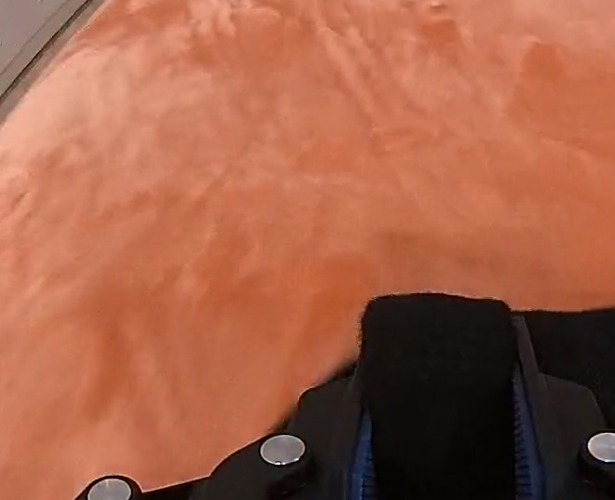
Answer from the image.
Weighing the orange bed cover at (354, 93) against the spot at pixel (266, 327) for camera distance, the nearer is the spot at pixel (266, 327).
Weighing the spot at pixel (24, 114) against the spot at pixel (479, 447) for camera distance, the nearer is the spot at pixel (479, 447).
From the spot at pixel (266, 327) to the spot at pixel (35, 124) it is 21.4 cm.
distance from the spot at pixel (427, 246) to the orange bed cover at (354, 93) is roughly 12.1 cm
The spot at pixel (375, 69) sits 38.8 cm from the camera.
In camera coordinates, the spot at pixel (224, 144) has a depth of 35.0 cm.
